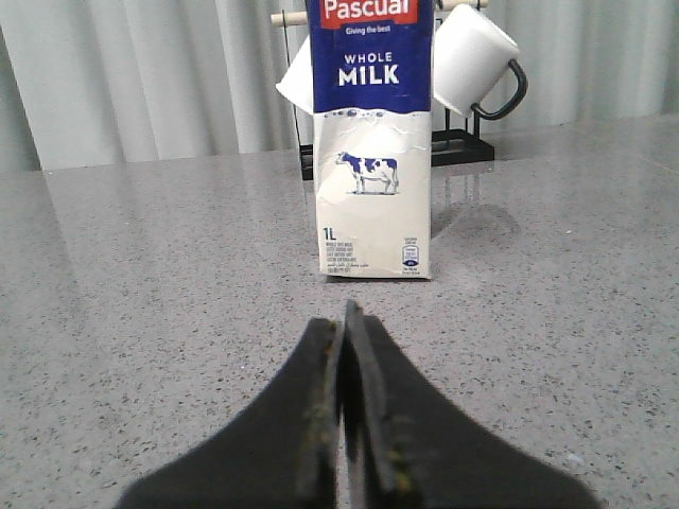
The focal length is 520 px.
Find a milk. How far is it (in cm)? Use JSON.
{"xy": [371, 45], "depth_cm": 29.6}
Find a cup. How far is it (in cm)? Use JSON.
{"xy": [474, 52], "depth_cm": 53.5}
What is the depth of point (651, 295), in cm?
30.1
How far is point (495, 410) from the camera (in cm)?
22.6
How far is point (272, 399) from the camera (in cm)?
8.1
